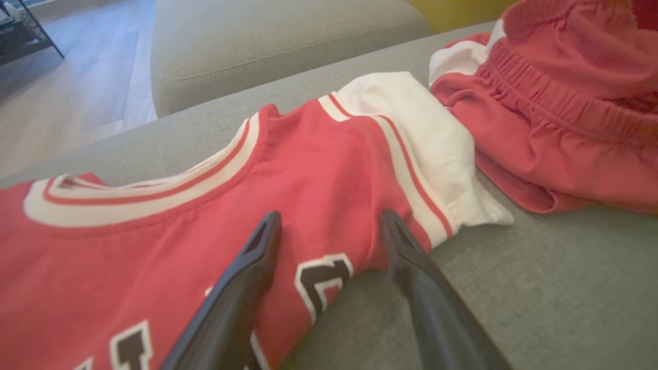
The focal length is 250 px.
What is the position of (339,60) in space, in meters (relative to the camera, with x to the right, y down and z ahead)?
(0.018, -0.254, 0.468)

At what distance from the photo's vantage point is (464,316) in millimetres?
61

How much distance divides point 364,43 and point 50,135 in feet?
4.039

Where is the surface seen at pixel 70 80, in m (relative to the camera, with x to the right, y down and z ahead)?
(-1.324, -0.587, 1.203)

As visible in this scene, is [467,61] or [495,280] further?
[467,61]

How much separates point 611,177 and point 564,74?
2.26 inches

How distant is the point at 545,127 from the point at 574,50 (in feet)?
0.146

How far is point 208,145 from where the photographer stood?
19.7cm

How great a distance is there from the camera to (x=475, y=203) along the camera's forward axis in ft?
0.392

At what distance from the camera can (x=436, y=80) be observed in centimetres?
18.3

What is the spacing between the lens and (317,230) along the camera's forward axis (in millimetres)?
100

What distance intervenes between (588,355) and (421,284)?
0.325 feet

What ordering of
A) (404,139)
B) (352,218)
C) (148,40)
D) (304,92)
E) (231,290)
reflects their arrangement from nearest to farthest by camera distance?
(231,290)
(352,218)
(404,139)
(304,92)
(148,40)

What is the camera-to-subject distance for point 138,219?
124mm

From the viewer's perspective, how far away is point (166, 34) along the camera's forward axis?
458mm

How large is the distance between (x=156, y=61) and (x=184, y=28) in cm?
10.2

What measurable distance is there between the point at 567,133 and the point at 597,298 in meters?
0.082

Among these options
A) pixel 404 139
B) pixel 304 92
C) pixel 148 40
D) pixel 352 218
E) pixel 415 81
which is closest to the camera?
pixel 352 218

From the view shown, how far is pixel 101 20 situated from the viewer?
6.152 feet

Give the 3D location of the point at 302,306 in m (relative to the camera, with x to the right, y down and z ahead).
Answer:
(-0.010, 0.037, 0.085)

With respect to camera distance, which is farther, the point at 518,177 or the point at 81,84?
the point at 81,84

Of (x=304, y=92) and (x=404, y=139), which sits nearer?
(x=404, y=139)

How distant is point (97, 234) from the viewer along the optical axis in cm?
11.5
